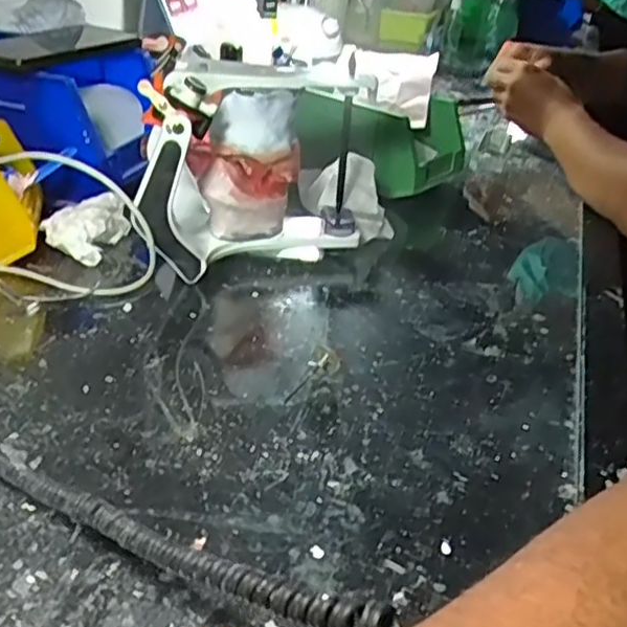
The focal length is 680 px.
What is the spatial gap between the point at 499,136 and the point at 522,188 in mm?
125

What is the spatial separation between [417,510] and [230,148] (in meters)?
0.298

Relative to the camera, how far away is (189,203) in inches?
22.96

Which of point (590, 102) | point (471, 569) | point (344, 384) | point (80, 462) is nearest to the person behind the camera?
point (471, 569)

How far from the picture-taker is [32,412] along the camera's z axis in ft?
1.276

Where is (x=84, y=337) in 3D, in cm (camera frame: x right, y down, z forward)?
(-15.4, 1.6, 45.7)

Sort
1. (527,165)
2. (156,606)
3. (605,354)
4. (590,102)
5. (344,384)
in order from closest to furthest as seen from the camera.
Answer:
1. (156,606)
2. (344,384)
3. (605,354)
4. (527,165)
5. (590,102)

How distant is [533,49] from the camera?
40.21 inches

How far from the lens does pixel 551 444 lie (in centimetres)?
39.4

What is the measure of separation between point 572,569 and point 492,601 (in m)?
0.032

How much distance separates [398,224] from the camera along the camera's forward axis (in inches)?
26.51

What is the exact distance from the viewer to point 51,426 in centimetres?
38.1

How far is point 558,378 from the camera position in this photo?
1.485ft

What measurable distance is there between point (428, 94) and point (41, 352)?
0.526m

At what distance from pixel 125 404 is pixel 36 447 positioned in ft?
0.181

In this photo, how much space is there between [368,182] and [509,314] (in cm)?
17.5

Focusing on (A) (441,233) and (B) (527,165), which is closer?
(A) (441,233)

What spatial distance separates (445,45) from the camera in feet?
5.904

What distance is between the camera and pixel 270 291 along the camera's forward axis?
535mm

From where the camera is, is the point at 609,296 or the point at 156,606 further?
the point at 609,296

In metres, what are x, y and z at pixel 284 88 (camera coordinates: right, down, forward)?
(-0.022, -0.166, 0.503)

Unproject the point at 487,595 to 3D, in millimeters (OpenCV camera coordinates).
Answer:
(60, 97, 235)

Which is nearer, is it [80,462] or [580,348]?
[80,462]
